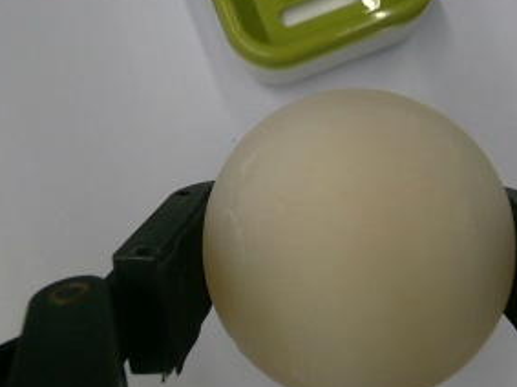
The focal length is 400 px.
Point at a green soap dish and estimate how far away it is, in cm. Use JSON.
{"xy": [311, 11], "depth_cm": 18.9}
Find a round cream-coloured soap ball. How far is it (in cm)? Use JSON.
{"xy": [360, 230], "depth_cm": 7.1}
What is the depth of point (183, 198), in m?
0.088
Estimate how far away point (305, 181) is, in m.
0.073
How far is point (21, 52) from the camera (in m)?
0.197
